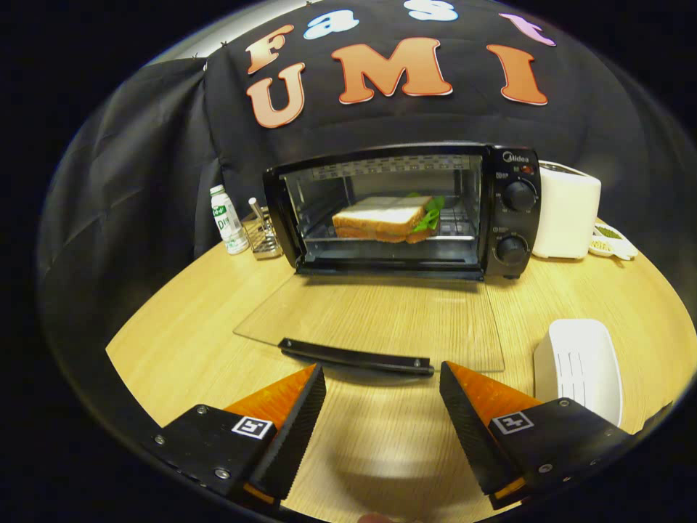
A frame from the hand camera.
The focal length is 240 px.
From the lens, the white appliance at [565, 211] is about 0.22m away.
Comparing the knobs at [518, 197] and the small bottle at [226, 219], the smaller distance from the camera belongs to the knobs.
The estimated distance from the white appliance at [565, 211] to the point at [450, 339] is 0.27m.
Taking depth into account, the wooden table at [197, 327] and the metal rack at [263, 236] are 0.24m apart.
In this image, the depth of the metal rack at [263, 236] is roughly 0.46m.
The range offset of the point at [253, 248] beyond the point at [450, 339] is 0.25m.
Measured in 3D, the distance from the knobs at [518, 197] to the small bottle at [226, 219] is 0.53m.
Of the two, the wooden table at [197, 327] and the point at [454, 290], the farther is the wooden table at [197, 327].
